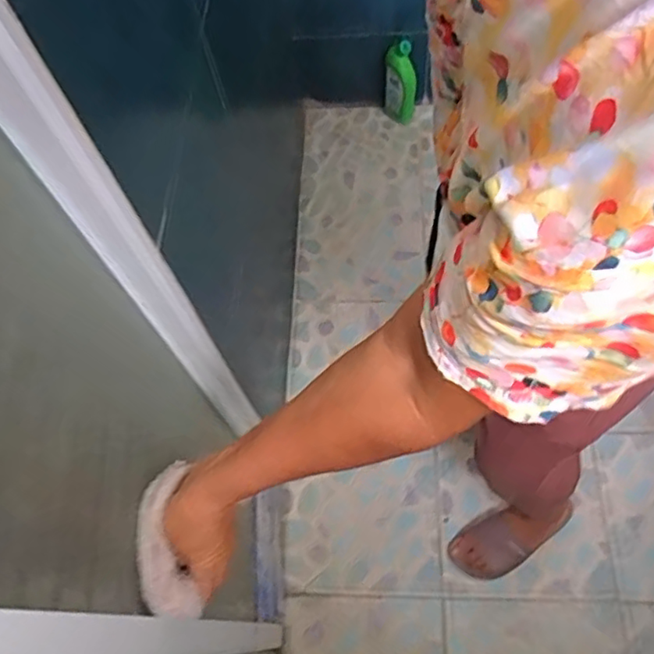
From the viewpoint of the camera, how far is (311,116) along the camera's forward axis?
152.1cm

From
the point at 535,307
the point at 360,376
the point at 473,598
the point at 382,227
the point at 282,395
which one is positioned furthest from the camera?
the point at 382,227

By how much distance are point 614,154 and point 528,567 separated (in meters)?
1.014

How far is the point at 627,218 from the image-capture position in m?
0.168

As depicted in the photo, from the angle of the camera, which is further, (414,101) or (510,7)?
(414,101)

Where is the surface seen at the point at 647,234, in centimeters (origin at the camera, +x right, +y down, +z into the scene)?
(9.1, -2.6, 16.5)

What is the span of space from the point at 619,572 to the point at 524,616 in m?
0.189

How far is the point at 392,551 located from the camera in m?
1.078

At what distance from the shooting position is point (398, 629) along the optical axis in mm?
1019

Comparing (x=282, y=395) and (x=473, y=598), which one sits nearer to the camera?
(x=473, y=598)

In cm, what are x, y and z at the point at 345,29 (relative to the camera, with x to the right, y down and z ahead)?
(4.2, -67.7, 134.2)

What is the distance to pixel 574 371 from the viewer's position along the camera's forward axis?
0.806 ft

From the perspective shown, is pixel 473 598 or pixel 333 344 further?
pixel 333 344

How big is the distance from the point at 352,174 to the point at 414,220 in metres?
0.205

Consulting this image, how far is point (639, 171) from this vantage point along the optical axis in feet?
0.534

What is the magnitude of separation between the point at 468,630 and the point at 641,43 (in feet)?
3.405

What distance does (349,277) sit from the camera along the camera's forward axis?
1.337 meters

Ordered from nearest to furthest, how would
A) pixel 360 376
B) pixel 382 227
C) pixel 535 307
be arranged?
pixel 535 307, pixel 360 376, pixel 382 227

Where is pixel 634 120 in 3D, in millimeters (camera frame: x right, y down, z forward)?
(87, -58, 165)

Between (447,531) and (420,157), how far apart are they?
892 millimetres

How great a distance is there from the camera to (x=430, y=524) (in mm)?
1092

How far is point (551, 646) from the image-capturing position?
98.4cm

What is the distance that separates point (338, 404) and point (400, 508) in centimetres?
79.2
